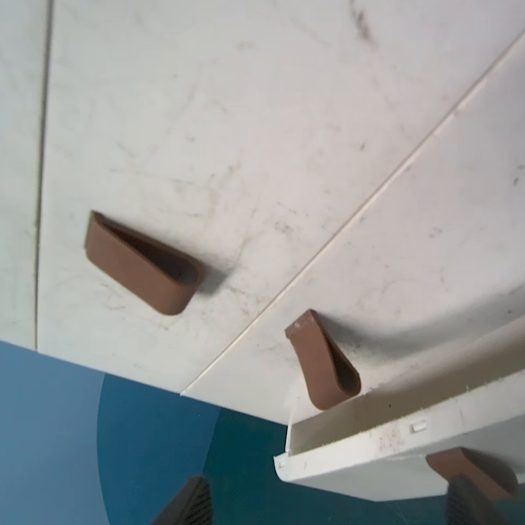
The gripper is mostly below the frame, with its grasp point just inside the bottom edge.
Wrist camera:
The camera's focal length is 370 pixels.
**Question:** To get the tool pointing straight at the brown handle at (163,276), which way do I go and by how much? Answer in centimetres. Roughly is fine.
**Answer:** left by 5, up by 4

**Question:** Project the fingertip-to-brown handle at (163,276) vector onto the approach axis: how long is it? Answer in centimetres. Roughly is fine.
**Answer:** 4

